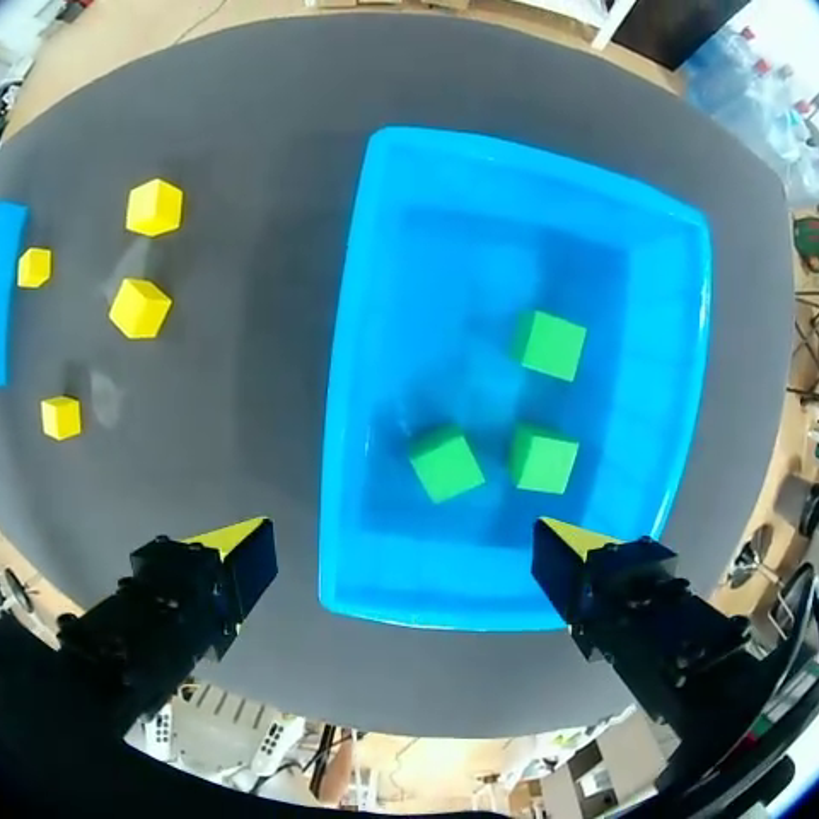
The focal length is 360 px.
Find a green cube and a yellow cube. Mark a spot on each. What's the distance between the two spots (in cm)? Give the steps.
Green cube: at (446, 464), depth ≈ 17.9 cm
Yellow cube: at (154, 212), depth ≈ 16.5 cm
Difference across the image ≈ 24.2 cm
Depth difference = 17.9 − 16.5 = 1.4 cm
Straight-line distance = √(difference across the image² + depth difference²) = √(24.2² + 1.4²) = 24.2 cm
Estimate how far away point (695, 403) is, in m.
0.136
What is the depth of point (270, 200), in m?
0.191
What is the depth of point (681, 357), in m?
0.143
